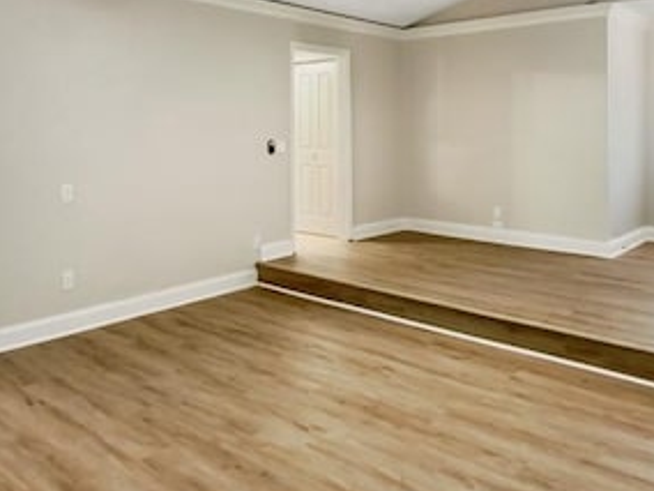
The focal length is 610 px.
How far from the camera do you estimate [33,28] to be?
424 centimetres

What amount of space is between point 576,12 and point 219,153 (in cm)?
372

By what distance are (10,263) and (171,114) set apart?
1.63 m

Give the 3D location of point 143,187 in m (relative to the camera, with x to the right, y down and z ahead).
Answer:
(-1.46, -0.51, 5.06)

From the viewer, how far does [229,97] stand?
18.0ft

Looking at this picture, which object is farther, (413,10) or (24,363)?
(413,10)

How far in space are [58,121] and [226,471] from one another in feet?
9.27

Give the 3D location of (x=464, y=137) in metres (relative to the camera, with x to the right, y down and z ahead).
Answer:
(1.57, -1.26, 6.78)

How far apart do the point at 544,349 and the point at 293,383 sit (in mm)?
1630

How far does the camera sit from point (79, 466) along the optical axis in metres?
3.09

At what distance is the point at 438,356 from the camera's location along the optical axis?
13.9 ft

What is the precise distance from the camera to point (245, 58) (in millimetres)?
5541

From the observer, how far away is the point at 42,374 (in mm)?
4118

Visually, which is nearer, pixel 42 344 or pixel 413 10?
pixel 42 344

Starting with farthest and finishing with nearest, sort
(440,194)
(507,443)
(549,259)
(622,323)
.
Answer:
(440,194) → (549,259) → (622,323) → (507,443)

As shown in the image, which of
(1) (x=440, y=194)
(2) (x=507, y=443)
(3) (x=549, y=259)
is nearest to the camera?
(2) (x=507, y=443)

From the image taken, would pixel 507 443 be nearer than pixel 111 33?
Yes

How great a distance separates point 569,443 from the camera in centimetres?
310

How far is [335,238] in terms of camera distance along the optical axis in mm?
7104

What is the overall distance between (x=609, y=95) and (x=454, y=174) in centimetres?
194

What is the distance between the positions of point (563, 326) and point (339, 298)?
192 cm

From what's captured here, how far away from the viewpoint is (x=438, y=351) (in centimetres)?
430

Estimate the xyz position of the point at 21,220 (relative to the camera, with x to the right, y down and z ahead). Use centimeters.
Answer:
(-210, -22, 443)
